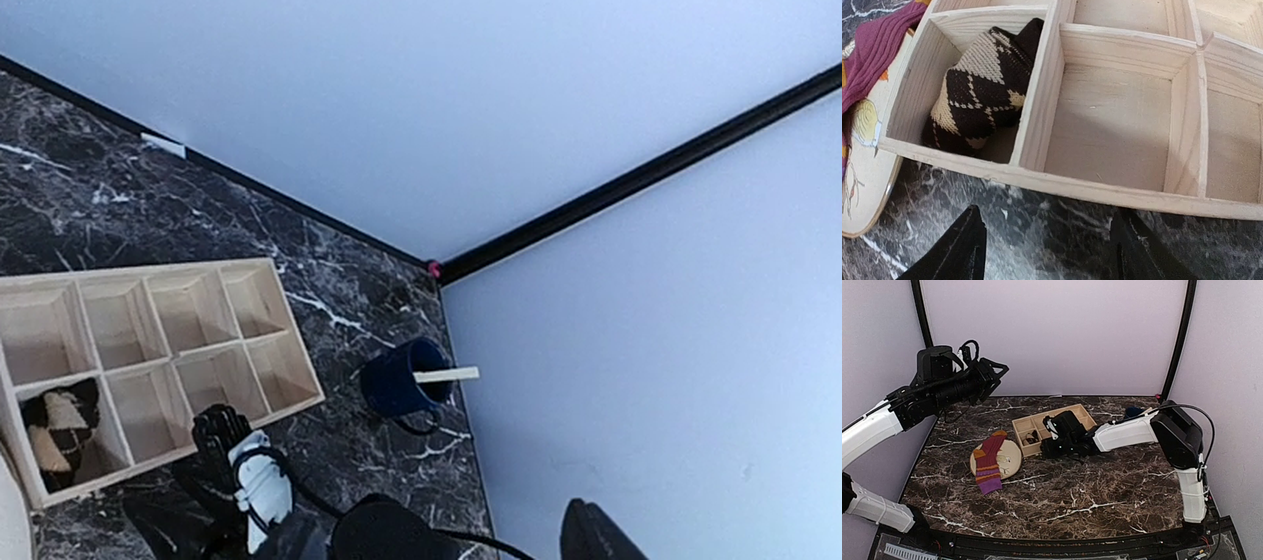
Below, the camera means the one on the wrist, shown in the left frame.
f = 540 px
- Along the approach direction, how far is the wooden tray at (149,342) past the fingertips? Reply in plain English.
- The approach depth from the fingertips to the wooden tray at (149,342) is about 29 cm.
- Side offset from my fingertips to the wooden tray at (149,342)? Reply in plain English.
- Laterally, the wooden tray at (149,342) lies away from the gripper tips by 25 cm left.
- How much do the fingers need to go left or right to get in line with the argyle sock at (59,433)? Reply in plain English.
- Seen from the wrist camera, the argyle sock at (59,433) is offset from the fingertips by 26 cm left.
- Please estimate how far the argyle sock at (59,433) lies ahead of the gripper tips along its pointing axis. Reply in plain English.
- Along the gripper's pointing direction, the argyle sock at (59,433) lies ahead of the fingertips by 16 cm.
